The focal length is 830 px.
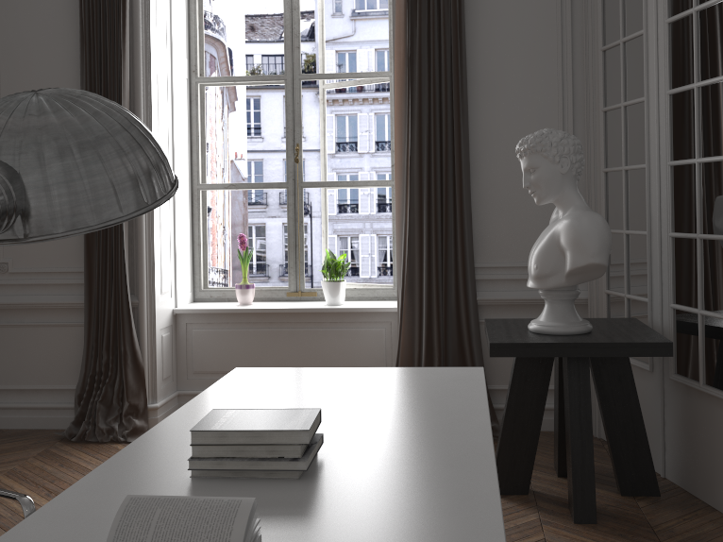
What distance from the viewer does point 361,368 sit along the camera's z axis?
302 centimetres

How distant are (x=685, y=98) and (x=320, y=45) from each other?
311 cm

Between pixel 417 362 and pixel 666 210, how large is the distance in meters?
1.67

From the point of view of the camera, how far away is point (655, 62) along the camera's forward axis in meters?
3.89

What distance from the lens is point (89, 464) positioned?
4534mm

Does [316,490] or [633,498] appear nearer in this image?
[316,490]

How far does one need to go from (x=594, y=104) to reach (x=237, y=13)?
4913 mm

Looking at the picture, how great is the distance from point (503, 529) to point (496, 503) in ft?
0.41

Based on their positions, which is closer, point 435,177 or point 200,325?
point 435,177

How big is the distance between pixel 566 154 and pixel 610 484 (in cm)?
157

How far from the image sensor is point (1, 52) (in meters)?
5.17

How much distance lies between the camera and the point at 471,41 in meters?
4.81

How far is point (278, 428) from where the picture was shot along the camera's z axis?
6.01ft

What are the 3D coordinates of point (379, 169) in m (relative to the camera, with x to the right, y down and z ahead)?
(0.19, -1.04, 8.48)

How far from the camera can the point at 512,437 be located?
12.6 ft

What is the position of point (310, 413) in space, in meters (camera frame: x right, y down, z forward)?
(-0.12, 0.32, 1.96)

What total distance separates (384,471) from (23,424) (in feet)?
13.4

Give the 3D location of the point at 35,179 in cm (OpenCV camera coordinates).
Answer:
(-27, -8, 71)

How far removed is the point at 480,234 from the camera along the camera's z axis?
490cm

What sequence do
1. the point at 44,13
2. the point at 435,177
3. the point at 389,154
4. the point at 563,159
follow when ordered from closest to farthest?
the point at 563,159
the point at 435,177
the point at 44,13
the point at 389,154

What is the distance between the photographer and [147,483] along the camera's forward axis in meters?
1.82

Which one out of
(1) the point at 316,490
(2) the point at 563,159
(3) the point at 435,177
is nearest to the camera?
(1) the point at 316,490
